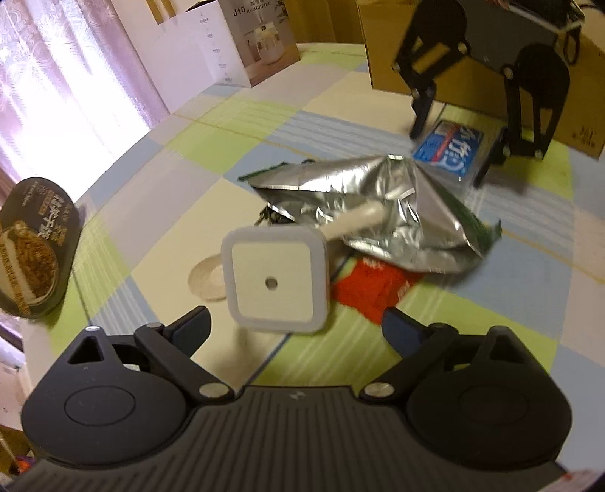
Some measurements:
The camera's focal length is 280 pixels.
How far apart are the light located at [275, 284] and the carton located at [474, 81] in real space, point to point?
Approximately 0.314 m.

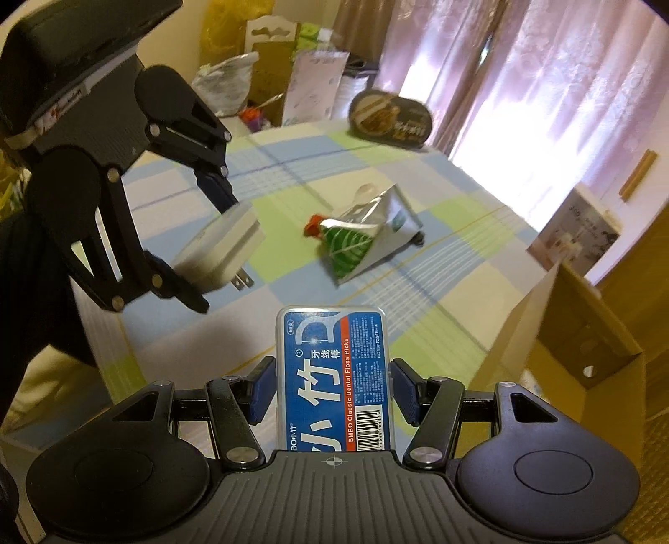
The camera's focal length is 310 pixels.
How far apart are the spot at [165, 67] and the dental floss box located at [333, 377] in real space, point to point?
Approximately 0.196 m.

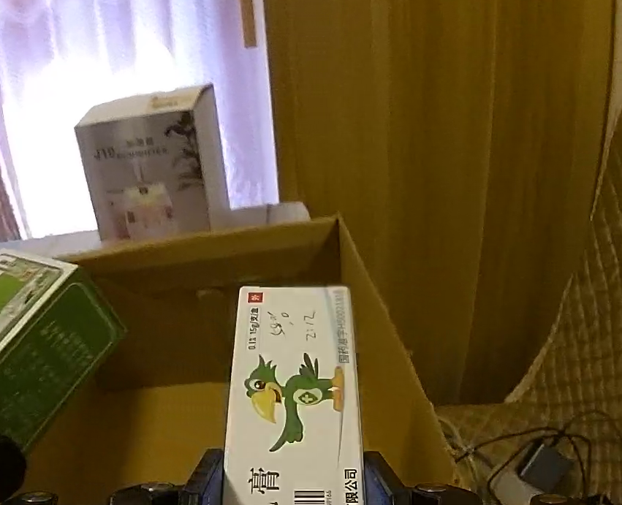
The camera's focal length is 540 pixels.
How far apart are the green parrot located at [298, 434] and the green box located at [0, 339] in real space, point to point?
Approximately 0.086 m.

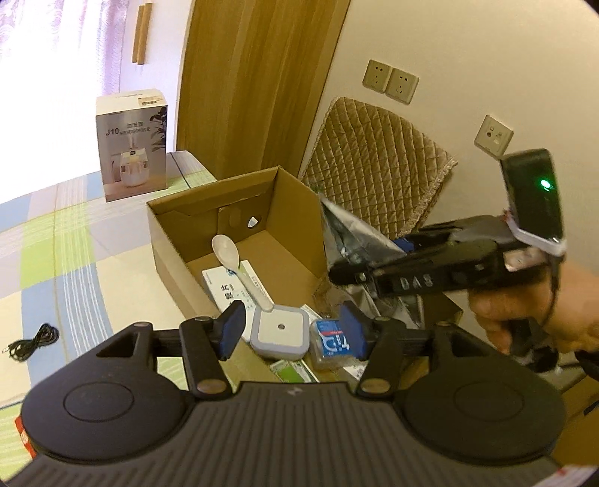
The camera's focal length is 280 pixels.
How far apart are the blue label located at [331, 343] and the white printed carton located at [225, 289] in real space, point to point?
Approximately 0.154 m.

